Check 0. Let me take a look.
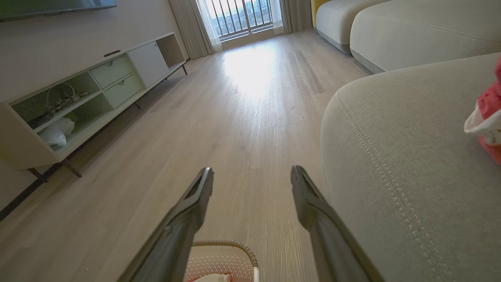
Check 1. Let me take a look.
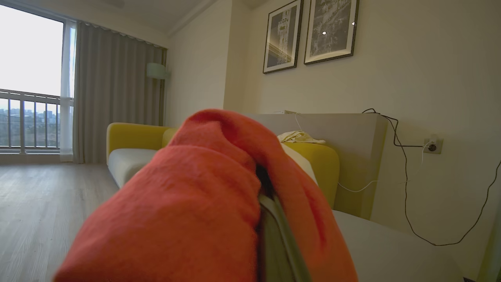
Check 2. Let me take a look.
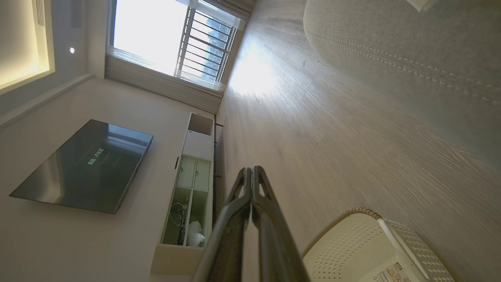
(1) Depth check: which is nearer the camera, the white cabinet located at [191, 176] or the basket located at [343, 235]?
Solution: Going with the basket.
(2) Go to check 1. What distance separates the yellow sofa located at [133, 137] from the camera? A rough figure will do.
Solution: Its depth is about 231cm.
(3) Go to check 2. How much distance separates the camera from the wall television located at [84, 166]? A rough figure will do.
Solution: I'd estimate 160cm.
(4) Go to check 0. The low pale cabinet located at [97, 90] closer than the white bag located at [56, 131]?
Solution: No.
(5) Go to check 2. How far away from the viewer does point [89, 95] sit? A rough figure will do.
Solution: Maybe 256cm.
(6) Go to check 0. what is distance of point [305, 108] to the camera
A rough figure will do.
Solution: 105cm.
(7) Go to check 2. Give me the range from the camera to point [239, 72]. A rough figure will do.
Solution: It's roughly 271cm from the lens.
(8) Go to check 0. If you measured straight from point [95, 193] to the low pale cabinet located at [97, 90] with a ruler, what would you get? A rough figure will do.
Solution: Just about 71cm.
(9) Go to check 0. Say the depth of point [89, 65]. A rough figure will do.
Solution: That's 118cm.
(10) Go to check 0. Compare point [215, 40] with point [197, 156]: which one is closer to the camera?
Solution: Point [197, 156] is the nearer one.
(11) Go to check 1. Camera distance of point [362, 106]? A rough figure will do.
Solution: Depth: 132cm.
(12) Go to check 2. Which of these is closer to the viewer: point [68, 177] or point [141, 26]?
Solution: I'd say point [68, 177].
